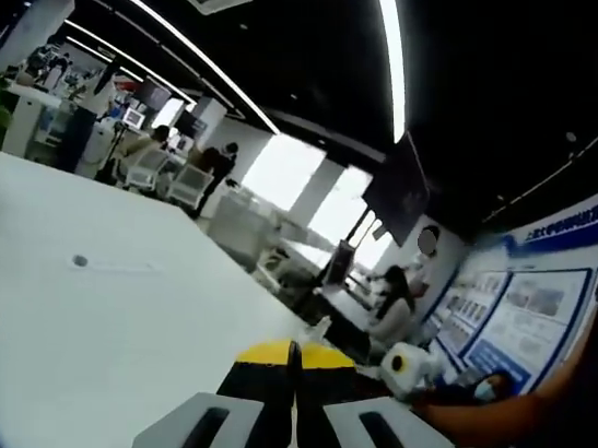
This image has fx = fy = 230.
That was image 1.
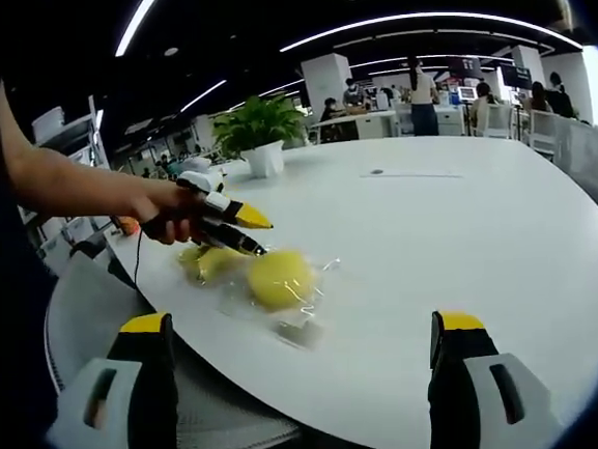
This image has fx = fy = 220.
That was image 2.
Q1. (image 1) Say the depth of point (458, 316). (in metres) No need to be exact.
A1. I'd estimate 2.4 metres.

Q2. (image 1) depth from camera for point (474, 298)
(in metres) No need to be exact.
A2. Somewhere near 2.2 metres.

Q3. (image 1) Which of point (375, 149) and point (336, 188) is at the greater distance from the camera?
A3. Probably point (336, 188).

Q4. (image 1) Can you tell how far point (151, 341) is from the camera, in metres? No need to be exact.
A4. The camera is 0.3 metres from point (151, 341).

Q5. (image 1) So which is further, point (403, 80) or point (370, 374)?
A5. Probably point (403, 80).

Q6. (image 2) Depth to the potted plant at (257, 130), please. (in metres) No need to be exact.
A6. Looks like 0.7 metres.

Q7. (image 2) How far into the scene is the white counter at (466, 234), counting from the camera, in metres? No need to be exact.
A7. Close to 0.3 metres.

